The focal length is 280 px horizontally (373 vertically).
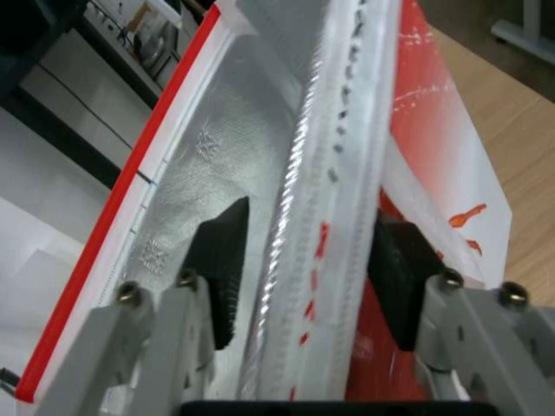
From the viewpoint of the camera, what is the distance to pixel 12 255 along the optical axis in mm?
644

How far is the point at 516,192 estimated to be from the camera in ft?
0.99

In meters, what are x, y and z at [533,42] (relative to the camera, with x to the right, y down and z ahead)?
(1.004, -0.493, 1.104)

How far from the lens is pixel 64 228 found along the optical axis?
2.240 ft

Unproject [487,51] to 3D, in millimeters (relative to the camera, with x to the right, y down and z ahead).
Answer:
(931, -531, 1251)

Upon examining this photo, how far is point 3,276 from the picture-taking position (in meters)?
0.67

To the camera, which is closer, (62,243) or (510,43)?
(62,243)

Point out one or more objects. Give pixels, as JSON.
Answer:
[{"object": "bag", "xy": [324, 173]}]

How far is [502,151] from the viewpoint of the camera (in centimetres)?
32.8

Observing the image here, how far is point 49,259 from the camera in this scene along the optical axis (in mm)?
670

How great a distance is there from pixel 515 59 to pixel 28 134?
1.69 meters

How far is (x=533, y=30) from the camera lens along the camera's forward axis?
3.609 feet

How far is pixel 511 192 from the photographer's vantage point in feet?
1.00

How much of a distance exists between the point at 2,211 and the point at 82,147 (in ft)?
0.66

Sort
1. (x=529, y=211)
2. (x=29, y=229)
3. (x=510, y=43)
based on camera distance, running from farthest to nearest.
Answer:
1. (x=510, y=43)
2. (x=29, y=229)
3. (x=529, y=211)

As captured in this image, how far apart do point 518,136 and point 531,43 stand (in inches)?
45.24

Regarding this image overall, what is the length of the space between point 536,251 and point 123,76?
1272mm

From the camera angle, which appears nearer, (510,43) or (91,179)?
(91,179)
